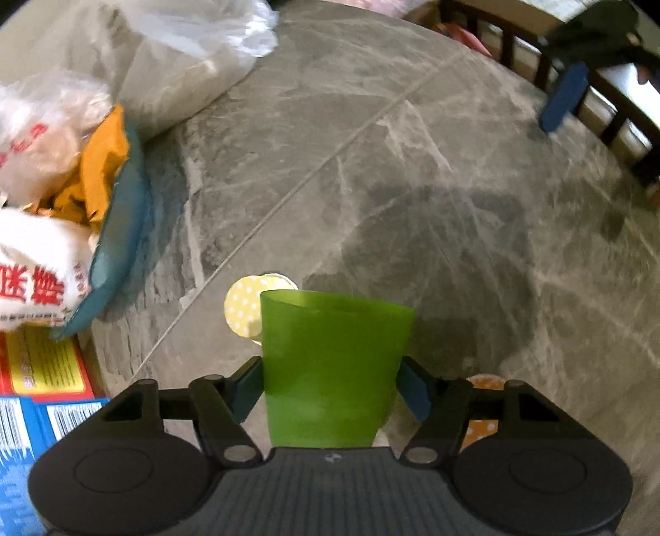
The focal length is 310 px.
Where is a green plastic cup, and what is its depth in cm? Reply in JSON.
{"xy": [330, 367], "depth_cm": 12.7}
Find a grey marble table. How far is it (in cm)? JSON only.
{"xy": [413, 186], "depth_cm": 18.6}
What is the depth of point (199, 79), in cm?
22.5
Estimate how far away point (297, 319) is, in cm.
12.5
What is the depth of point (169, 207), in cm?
26.1
